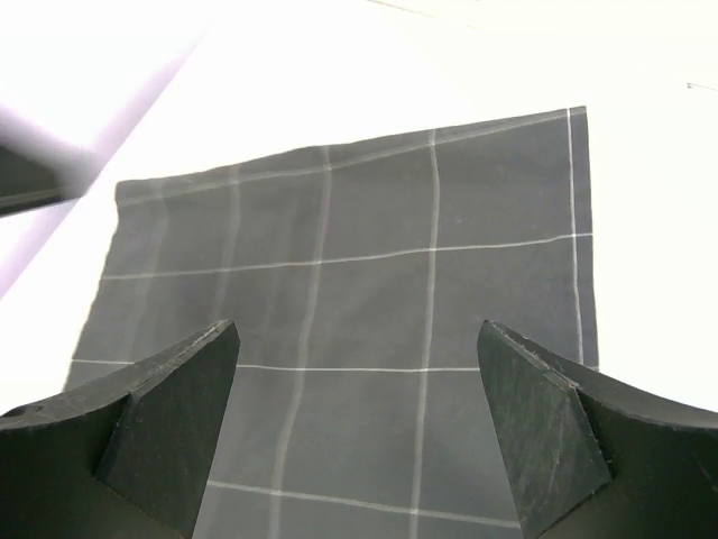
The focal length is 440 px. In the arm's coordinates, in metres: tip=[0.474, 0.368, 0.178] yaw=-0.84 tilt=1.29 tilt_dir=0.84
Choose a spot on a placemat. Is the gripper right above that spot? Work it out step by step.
Placemat: pixel (370, 314)
Going straight down, the gripper lands at: (453, 394)
Error right in the picture ~ -0.056 m
Error up in the picture ~ 0.061 m
Picture right, in the arm's axes = (cos(yaw), sin(yaw)) = (cos(-0.84), sin(-0.84)) = (0.667, -0.745)
Picture up, in the arm's axes = (-sin(yaw), cos(yaw)) = (0.745, 0.667)
Move = error right * picture right + error up * picture up = -0.056 * (0.667, -0.745) + 0.061 * (0.745, 0.667) = (0.008, 0.082) m
New position = tip + move = (0.474, 0.368) + (0.008, 0.082) = (0.482, 0.450) m
Distance to move = sqrt(0.008**2 + 0.082**2) = 0.082 m
Lined up (within 0.02 m)? 0.082 >= 0.02, so no
